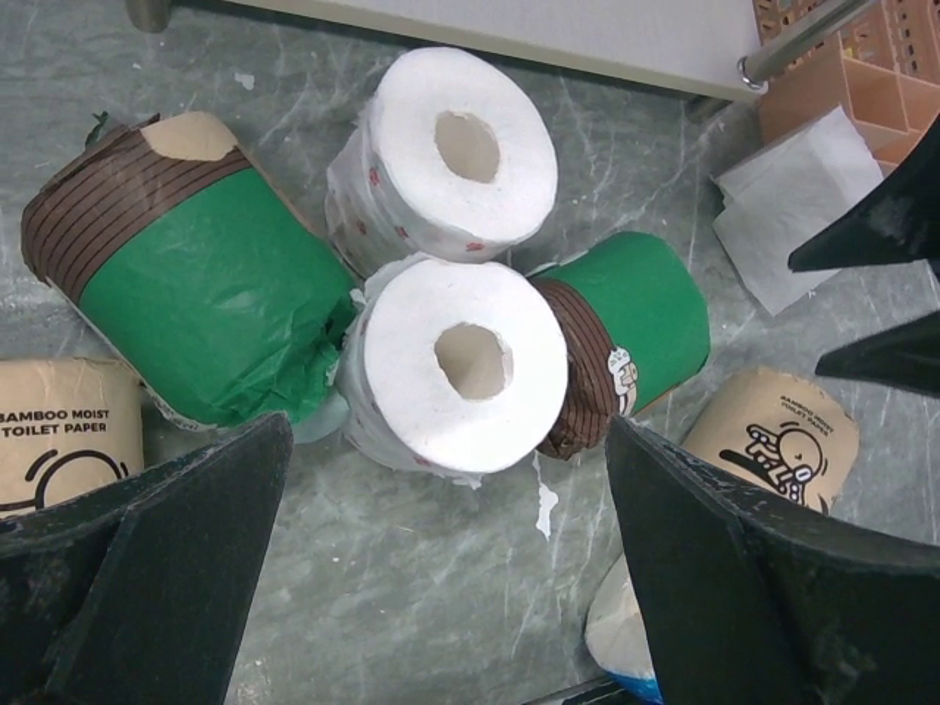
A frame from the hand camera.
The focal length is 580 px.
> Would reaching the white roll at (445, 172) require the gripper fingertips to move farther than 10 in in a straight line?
No
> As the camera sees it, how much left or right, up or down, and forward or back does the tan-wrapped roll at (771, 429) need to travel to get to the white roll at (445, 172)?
8.7 in left, 5.7 in up, 4.0 in back
